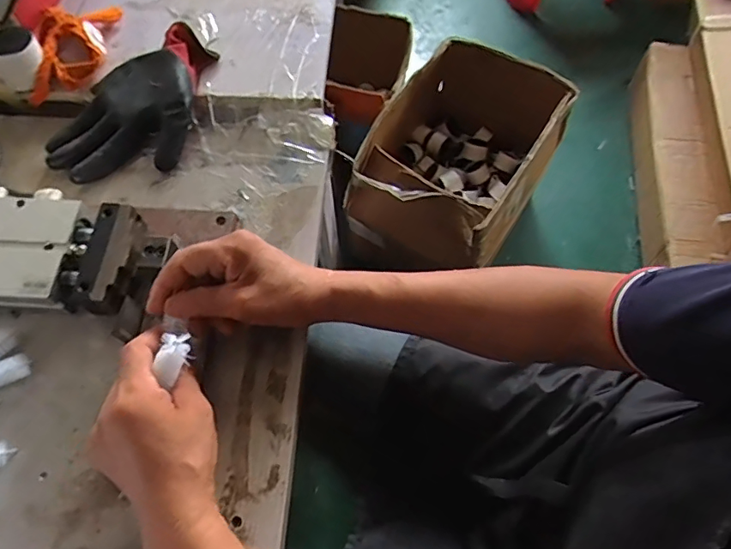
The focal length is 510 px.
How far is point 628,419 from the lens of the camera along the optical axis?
50.0cm

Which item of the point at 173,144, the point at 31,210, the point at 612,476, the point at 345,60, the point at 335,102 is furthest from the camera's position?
the point at 345,60

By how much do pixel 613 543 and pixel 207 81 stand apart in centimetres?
56.6

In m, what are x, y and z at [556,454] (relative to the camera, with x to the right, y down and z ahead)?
(0.190, 0.179, 0.508)

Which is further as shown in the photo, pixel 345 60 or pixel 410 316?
pixel 345 60

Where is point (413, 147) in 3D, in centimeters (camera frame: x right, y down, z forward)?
(12.3, -33.0, 131.9)

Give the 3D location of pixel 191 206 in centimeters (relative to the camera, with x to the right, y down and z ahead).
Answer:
(-17.9, -7.0, 52.4)

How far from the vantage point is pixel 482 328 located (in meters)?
0.443

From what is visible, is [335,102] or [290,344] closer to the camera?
[290,344]

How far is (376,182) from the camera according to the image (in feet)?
3.228

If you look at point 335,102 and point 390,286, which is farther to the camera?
point 335,102

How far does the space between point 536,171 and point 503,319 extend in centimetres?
70.2

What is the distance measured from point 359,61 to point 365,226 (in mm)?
559

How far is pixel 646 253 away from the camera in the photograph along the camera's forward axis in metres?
1.379

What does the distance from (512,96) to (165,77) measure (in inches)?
33.33

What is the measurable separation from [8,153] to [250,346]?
0.374 m

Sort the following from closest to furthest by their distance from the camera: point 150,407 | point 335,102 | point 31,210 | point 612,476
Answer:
point 150,407 < point 612,476 < point 31,210 < point 335,102

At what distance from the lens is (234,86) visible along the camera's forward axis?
1.868ft

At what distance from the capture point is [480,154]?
1266 mm

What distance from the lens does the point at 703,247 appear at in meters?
1.178

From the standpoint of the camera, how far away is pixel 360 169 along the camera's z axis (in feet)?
3.225

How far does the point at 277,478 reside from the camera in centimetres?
41.1

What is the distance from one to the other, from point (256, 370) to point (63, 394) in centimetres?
16.2
